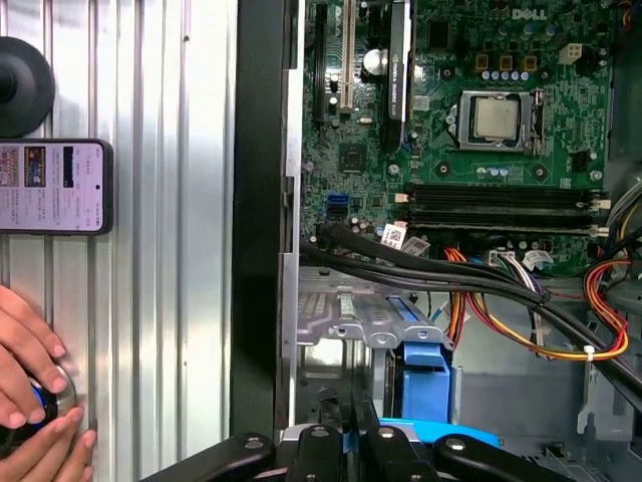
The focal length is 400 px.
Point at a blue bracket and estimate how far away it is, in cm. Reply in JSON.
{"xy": [426, 386], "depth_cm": 17.8}
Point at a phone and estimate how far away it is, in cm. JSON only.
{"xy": [56, 181], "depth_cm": 32.8}
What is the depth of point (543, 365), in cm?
33.2
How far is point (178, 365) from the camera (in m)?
0.34
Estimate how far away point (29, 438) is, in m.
0.32
